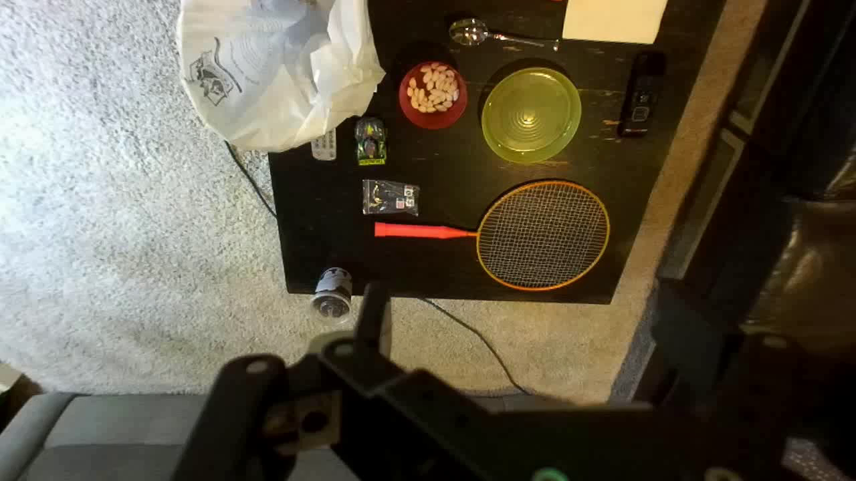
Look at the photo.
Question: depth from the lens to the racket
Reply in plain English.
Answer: Estimated at 109.1 cm.

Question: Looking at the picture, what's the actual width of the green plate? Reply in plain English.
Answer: Somewhere near 18.9 cm.

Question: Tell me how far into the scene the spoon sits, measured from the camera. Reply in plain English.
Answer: Roughly 84.0 cm from the viewpoint.

